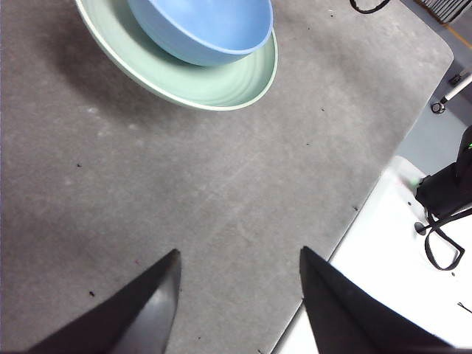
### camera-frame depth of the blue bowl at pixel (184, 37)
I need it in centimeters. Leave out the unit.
29.5

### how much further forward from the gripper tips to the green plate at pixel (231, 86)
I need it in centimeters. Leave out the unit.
28.8

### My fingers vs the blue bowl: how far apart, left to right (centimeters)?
5.1 to the left

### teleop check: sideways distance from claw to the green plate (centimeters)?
1.2 to the left

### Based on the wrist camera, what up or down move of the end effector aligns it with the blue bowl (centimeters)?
8.3 up

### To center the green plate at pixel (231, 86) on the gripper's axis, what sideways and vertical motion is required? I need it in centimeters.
1.2 to the left and 3.4 up

